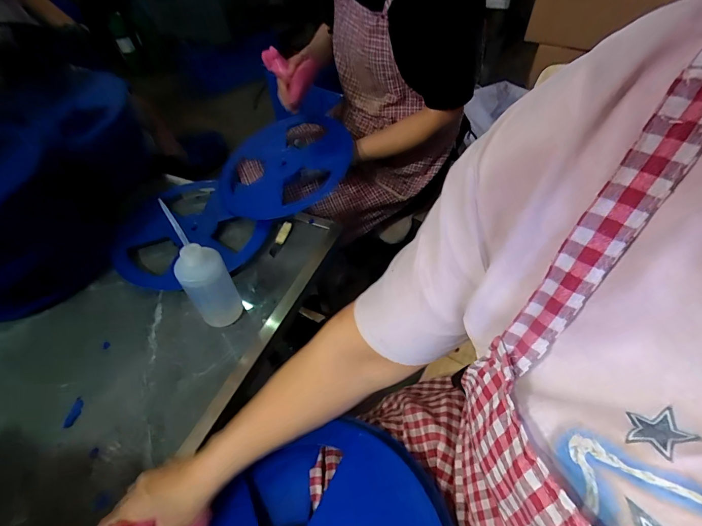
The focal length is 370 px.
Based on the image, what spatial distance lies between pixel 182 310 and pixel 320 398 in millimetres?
438

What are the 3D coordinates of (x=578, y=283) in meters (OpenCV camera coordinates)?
(0.115, 0.010, 0.186)

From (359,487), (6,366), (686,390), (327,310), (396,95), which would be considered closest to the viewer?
(686,390)

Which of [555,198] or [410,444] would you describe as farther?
[410,444]

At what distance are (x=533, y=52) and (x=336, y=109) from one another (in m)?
1.208

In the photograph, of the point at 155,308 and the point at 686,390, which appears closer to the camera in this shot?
the point at 686,390

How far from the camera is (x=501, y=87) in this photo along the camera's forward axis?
4.608 feet

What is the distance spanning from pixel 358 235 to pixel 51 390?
71.0 centimetres

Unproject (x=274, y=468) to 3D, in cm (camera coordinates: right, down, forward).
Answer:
(-8.9, 24.0, 42.8)

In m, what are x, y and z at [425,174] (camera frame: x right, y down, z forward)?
(0.186, -0.222, 0.921)

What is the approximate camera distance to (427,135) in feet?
2.674

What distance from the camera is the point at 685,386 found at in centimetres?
16.0

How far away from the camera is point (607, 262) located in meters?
0.178

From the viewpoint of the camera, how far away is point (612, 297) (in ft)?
0.582

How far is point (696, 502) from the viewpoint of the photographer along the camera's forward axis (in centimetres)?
15.1

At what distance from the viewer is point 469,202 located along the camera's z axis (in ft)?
0.757

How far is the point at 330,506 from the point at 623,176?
385 mm

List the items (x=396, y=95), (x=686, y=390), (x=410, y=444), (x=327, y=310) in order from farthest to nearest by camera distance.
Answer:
(x=327, y=310), (x=396, y=95), (x=410, y=444), (x=686, y=390)

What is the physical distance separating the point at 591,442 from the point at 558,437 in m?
0.016

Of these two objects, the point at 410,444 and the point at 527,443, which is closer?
the point at 527,443

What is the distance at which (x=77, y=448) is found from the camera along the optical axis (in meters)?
0.529

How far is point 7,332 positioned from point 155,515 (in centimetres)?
53.9

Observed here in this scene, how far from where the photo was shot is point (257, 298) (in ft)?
2.211
